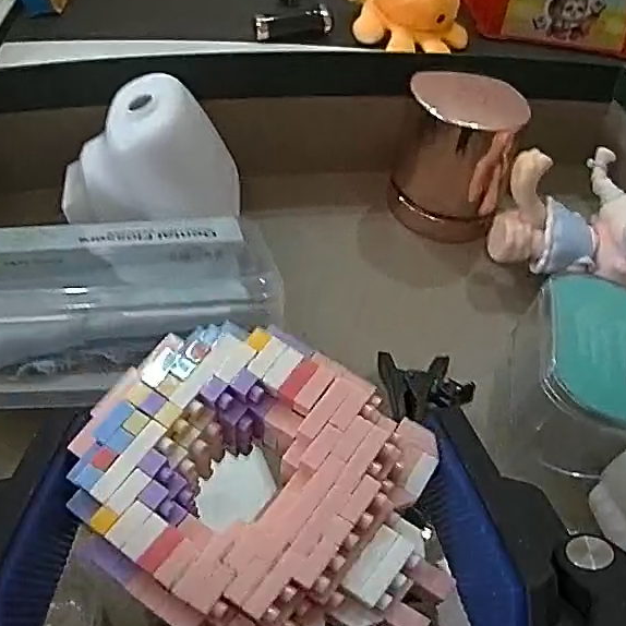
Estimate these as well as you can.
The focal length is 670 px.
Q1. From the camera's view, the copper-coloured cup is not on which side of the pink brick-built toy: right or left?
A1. left

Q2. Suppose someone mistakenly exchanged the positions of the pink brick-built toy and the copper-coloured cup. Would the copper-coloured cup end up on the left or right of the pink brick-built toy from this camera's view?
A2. left

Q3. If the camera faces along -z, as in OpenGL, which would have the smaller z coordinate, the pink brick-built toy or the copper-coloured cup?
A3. the copper-coloured cup

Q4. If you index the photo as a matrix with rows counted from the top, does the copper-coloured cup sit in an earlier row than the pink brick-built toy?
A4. yes

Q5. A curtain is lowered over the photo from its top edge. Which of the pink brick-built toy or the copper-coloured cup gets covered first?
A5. the copper-coloured cup

